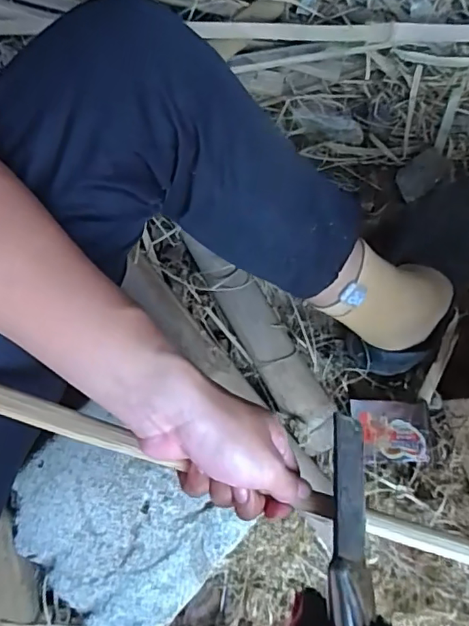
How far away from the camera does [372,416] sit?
618mm

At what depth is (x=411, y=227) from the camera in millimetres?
660

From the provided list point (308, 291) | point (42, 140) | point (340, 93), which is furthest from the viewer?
point (340, 93)

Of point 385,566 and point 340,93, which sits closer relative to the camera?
point 385,566

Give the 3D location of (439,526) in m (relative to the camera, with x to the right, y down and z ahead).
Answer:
(0.214, 0.217, 0.589)

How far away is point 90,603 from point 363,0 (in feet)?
2.71

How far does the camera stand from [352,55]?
69.1 centimetres

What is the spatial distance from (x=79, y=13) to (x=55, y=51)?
0.03 meters

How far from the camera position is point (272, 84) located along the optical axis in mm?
670

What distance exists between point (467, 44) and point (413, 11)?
0.10 meters

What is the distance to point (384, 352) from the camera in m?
0.60

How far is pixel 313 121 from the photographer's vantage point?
0.68m

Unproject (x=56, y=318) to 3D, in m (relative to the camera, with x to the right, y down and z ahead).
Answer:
(-0.104, 0.001, 0.294)

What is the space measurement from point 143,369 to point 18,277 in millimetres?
90

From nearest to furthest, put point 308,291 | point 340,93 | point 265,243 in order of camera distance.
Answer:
point 265,243
point 308,291
point 340,93

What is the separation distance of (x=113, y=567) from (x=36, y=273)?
314 millimetres

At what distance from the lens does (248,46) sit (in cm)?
65.2

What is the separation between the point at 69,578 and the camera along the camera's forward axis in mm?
479

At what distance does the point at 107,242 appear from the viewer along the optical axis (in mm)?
367

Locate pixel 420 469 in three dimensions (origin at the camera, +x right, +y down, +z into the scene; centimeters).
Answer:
(20.2, 16.5, 60.3)

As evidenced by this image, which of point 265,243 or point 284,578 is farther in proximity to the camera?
point 284,578

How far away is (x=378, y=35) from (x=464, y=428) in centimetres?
50.3

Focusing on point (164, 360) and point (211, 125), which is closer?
point (164, 360)
